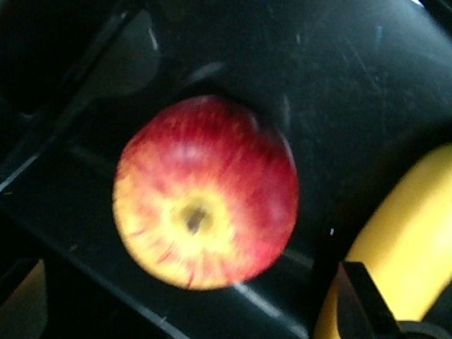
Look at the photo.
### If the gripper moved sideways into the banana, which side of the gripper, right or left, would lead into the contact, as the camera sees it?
right

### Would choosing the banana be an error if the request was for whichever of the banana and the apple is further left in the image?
yes

